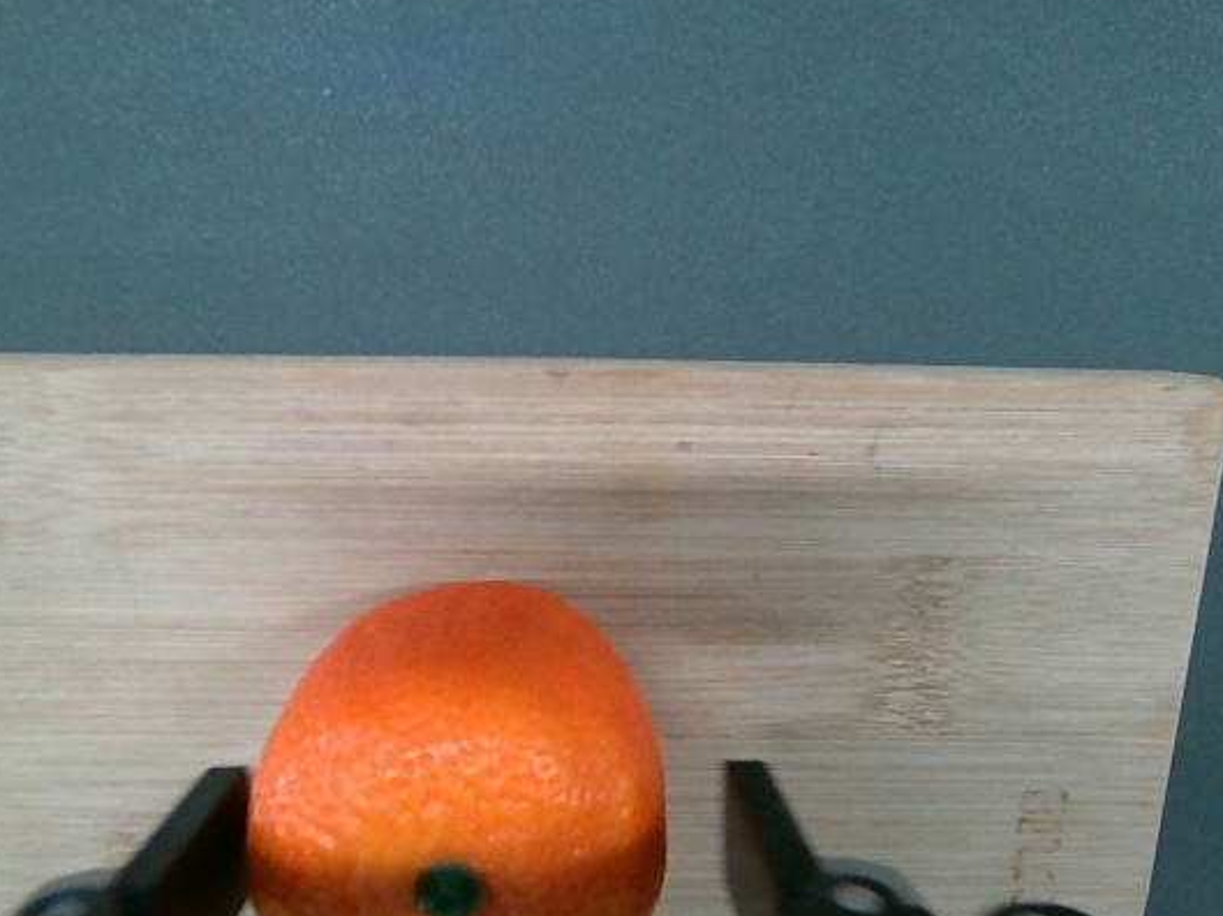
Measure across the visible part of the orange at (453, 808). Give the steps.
Real size: about 6.0 cm
Endpoints: (250, 808), (664, 808)
Size in pixels = 664 - 250 = 414 px
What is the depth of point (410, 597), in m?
0.161
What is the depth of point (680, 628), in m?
0.177
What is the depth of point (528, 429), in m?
0.170
